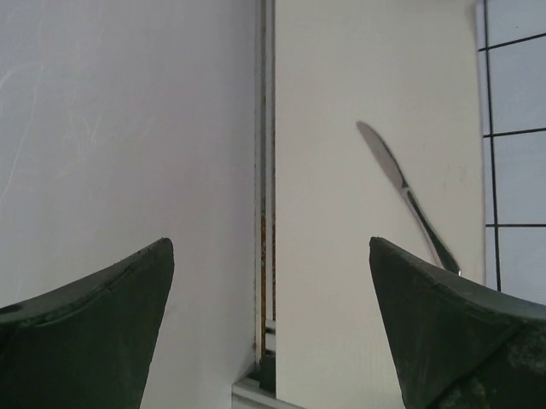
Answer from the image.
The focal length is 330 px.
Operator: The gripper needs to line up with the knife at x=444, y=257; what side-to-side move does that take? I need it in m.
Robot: Right 0.167 meters
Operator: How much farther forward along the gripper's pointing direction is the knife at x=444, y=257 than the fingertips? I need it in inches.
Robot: Approximately 3.3 inches
